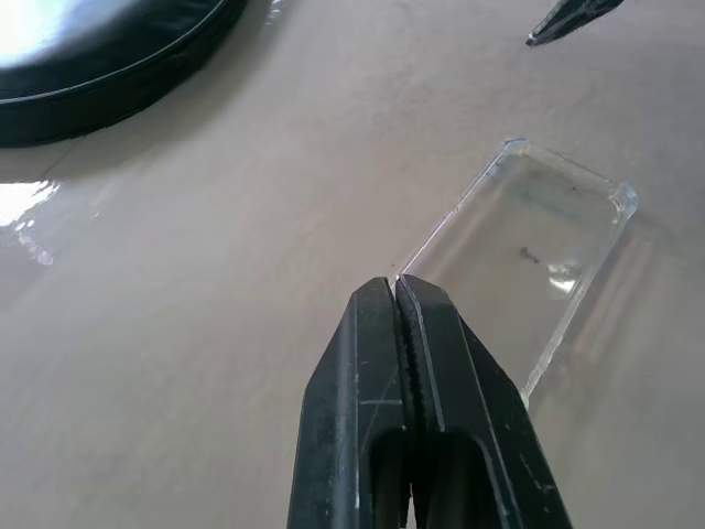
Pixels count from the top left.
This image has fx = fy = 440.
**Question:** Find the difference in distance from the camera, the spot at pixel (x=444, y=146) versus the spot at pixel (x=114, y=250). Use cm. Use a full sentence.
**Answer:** The spot at pixel (x=444, y=146) sits deeper in the scene than the spot at pixel (x=114, y=250), by 3.4 cm.

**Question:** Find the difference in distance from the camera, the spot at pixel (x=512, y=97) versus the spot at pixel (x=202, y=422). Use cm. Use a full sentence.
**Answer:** The spot at pixel (x=512, y=97) sits deeper in the scene than the spot at pixel (x=202, y=422), by 9.1 cm.

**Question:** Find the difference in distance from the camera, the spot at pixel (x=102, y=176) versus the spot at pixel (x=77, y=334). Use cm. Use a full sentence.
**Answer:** The spot at pixel (x=102, y=176) sits deeper in the scene than the spot at pixel (x=77, y=334), by 4.3 cm.

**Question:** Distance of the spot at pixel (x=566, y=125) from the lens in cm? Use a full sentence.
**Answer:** The spot at pixel (x=566, y=125) lies at roughly 21.5 cm from the camera.

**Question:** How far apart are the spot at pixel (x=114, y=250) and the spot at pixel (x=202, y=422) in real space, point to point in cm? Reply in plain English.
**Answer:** Straight-line distance, the spot at pixel (x=114, y=250) to the spot at pixel (x=202, y=422): 8.2 cm.

